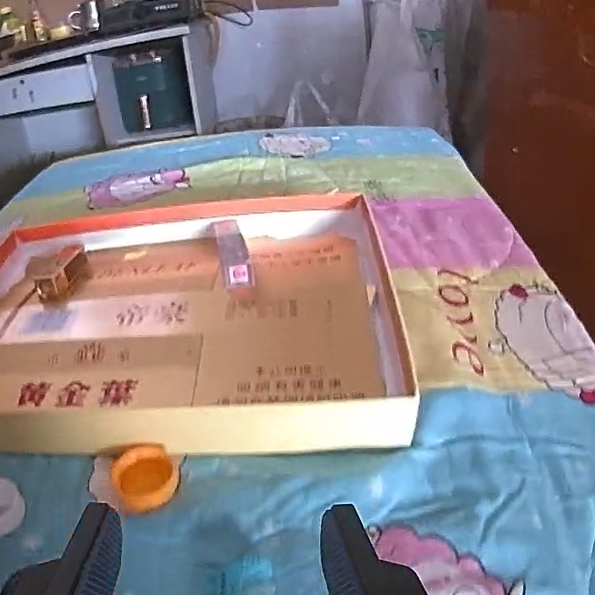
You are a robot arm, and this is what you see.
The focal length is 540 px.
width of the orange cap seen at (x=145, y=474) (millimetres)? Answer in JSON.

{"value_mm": 32}

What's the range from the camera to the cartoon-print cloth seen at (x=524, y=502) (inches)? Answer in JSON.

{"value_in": 8.4}

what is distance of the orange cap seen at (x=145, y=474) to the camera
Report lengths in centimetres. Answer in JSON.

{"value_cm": 24.9}

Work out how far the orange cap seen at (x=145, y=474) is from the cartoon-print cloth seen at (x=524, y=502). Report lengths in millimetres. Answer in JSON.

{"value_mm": 177}

